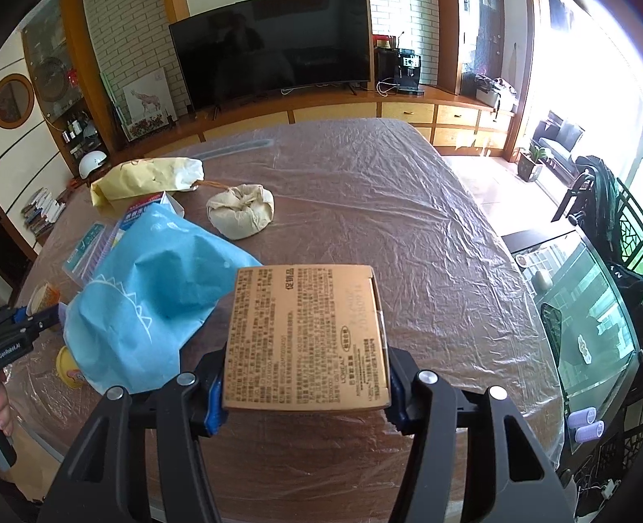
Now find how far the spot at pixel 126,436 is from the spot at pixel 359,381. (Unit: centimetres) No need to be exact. 7 centimetres.
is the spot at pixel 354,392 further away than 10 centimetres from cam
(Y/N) N.
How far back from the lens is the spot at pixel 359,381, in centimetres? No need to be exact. 7 centimetres.
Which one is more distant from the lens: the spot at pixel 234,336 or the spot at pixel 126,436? The spot at pixel 234,336.
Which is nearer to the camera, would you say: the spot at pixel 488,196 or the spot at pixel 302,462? The spot at pixel 302,462.
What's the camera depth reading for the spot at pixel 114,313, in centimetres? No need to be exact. 9 centimetres.
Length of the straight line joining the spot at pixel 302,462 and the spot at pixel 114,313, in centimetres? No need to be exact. 12 centimetres.
